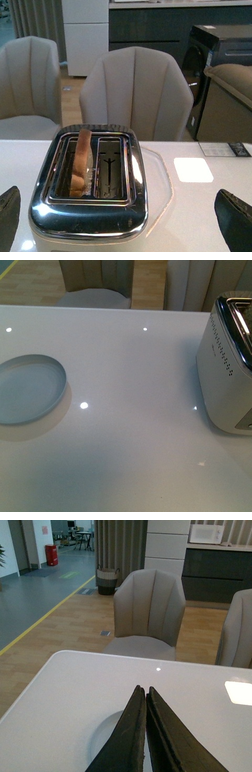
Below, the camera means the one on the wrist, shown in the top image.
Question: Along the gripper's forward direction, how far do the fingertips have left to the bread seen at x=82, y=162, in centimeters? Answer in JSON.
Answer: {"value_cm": 19.7}

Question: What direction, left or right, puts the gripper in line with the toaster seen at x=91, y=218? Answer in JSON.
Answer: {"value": "left"}

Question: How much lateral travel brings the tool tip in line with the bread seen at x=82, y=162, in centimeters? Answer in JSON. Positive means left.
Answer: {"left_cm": 3.1}

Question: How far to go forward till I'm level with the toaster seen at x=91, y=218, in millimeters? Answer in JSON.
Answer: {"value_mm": 121}

